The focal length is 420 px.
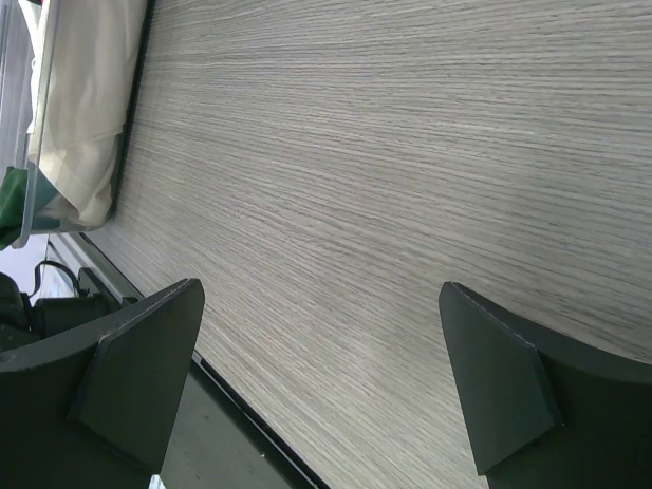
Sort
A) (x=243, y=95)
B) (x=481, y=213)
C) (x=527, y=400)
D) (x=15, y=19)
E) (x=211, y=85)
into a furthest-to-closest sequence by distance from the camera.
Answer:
1. (x=15, y=19)
2. (x=211, y=85)
3. (x=243, y=95)
4. (x=481, y=213)
5. (x=527, y=400)

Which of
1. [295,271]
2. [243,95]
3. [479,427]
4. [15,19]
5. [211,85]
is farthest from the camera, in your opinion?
[15,19]

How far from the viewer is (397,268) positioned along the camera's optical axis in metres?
0.199

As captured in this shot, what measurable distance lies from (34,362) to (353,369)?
163 mm

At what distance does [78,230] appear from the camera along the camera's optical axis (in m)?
0.473

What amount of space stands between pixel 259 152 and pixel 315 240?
0.085m

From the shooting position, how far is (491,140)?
0.556 ft

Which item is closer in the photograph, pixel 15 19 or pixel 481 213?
pixel 481 213

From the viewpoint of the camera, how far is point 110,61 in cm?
39.9

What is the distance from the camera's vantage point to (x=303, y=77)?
0.839 feet

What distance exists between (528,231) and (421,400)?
3.47 inches

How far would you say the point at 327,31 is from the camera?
243mm

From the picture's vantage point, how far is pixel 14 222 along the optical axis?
42.3cm

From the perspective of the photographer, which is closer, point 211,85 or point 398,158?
point 398,158

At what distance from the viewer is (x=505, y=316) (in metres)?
0.108

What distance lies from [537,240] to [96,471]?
15.3 centimetres

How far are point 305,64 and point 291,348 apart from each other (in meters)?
0.174

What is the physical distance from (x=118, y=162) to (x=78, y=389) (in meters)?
0.442

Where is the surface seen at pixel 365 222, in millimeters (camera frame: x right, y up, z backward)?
(20, 11, -215)

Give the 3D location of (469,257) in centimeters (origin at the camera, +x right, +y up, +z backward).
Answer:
(6.1, -0.5, -17.4)

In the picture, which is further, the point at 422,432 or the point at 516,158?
the point at 422,432

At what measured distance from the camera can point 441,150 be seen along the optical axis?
7.32 inches

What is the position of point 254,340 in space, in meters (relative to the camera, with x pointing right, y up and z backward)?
(-0.048, -0.064, -0.276)
